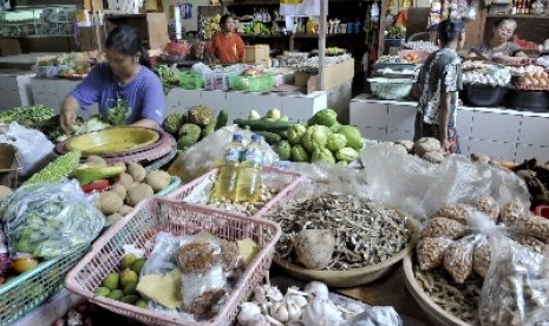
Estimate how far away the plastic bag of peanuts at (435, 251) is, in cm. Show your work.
Edges: (417, 242), (454, 242)
Real span ≈ 10.3 cm
Span in the image = 454 - 417 = 37 px
Focal length ≈ 430 px
Distance = focal length * real span / span in the image = 430 * 10.3 / 37 = 119.7 cm
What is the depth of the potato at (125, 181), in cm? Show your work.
Edges: (118, 175), (132, 184)
Real span ≈ 6.2 cm
Span in the image = sqrt((132 - 118)^2 + (184 - 175)^2) = 17 px
Distance = focal length * real span / span in the image = 430 * 6.2 / 17 = 156.8 cm
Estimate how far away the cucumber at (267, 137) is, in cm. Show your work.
Edges: (254, 131), (281, 139)
Real span ≈ 15.6 cm
Span in the image = sqrt((281 - 254)^2 + (139 - 131)^2) = 28 px
Distance = focal length * real span / span in the image = 430 * 15.6 / 28 = 239.6 cm
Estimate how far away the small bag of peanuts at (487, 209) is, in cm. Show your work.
Edges: (474, 199), (498, 216)
Real span ≈ 9.1 cm
Span in the image = sqrt((498 - 474)^2 + (216 - 199)^2) = 29 px
Distance = focal length * real span / span in the image = 430 * 9.1 / 29 = 134.9 cm
